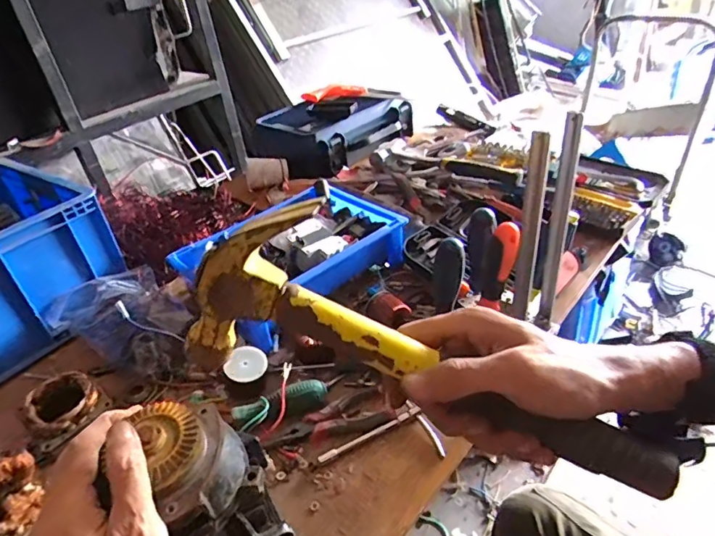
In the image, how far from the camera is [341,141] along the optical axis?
108.6 centimetres

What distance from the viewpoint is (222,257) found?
28.0cm

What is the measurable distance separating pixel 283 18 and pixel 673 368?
223.4 cm

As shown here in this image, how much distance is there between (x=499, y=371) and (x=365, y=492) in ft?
0.974

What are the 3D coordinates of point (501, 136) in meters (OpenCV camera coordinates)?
(0.618, -0.565, 2.109)

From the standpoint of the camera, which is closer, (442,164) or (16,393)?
(16,393)

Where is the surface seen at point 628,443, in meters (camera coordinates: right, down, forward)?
(0.158, 0.102, 0.286)

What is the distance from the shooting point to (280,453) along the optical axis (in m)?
0.538

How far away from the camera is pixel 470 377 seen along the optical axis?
10.50 inches

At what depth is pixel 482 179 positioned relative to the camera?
929 millimetres

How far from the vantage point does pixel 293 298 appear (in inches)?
11.35

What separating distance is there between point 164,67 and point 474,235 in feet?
3.157

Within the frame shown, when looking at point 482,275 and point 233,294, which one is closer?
point 233,294

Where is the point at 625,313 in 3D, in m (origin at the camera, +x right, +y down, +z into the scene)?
(0.924, 0.156, 1.693)

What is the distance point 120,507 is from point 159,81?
1121 mm

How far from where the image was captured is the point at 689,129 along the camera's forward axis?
1.997m

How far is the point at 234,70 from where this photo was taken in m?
2.121

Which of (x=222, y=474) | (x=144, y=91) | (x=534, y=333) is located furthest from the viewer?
(x=144, y=91)

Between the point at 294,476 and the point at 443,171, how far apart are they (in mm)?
649

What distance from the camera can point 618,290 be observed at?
1782 mm

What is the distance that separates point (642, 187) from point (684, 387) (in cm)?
69.5

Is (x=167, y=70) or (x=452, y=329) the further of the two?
(x=167, y=70)

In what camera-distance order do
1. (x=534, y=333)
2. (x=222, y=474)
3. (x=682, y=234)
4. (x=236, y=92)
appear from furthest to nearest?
1. (x=236, y=92)
2. (x=682, y=234)
3. (x=222, y=474)
4. (x=534, y=333)
